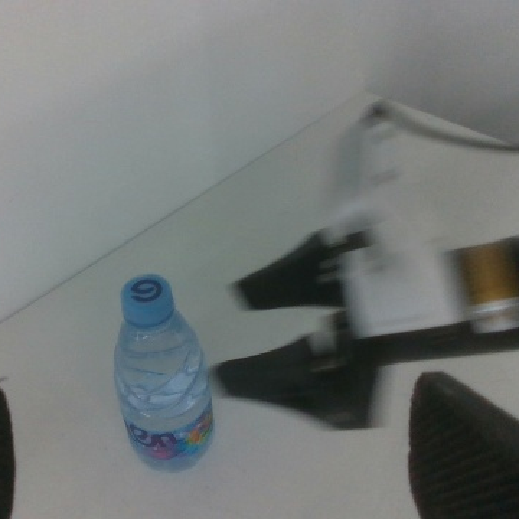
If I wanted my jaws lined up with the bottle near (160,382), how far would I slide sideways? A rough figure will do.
left: 2cm

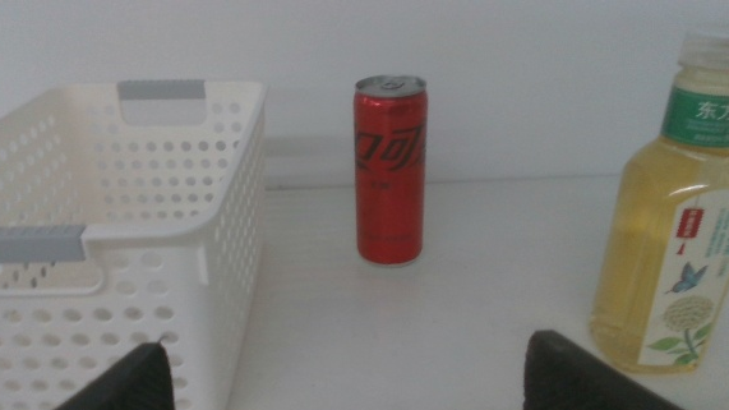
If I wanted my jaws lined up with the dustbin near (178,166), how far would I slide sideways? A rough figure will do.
left: 13cm

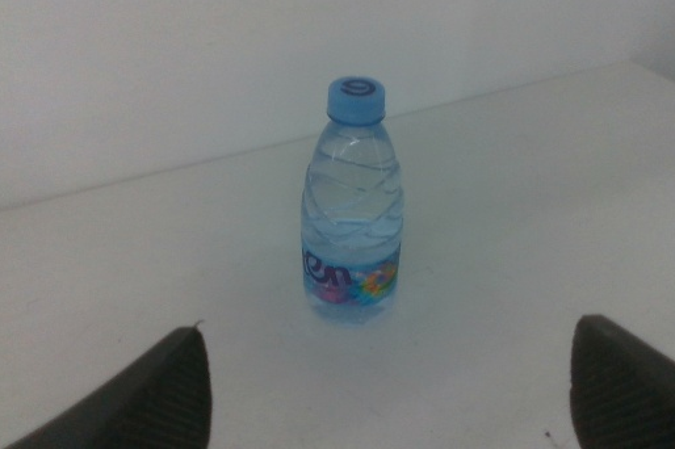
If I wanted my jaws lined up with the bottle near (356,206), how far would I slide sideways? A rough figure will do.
left: 1cm

